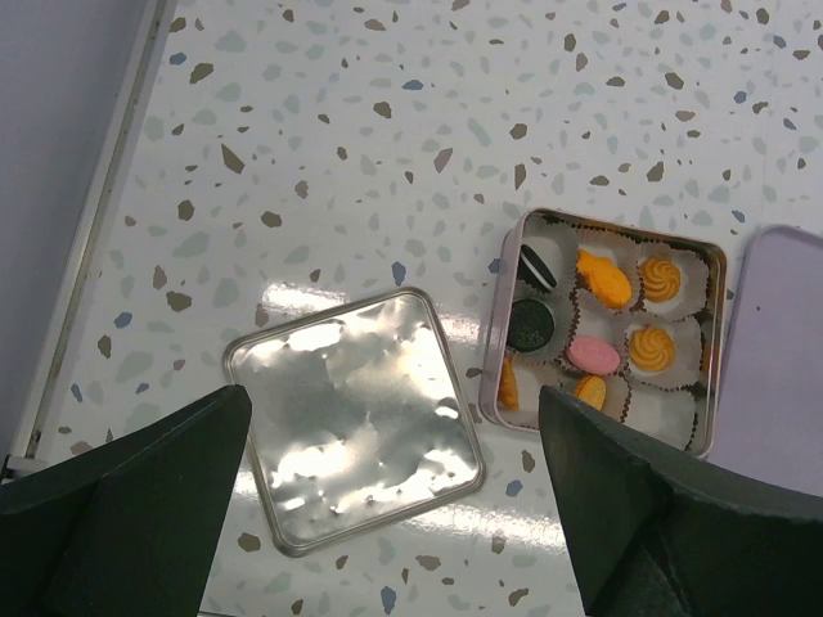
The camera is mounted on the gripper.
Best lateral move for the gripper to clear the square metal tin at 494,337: left.
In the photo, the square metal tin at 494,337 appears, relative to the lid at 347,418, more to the right.
